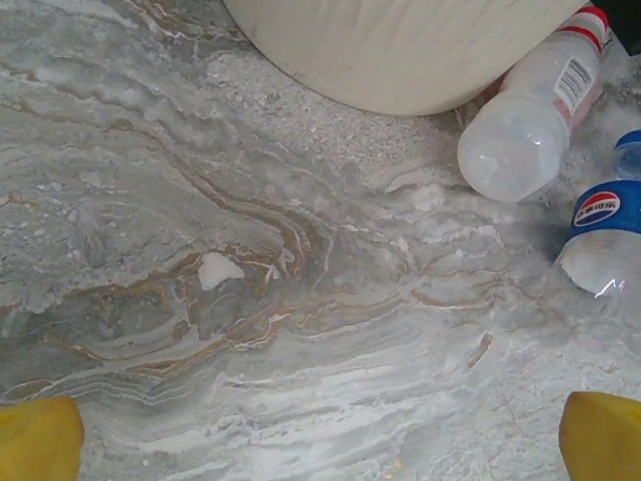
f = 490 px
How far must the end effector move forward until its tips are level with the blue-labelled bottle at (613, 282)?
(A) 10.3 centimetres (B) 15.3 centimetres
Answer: (B)
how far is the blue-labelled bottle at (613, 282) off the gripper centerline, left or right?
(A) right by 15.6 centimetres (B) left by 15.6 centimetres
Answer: (A)
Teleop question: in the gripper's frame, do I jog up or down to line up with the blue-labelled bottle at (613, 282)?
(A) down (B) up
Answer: (A)
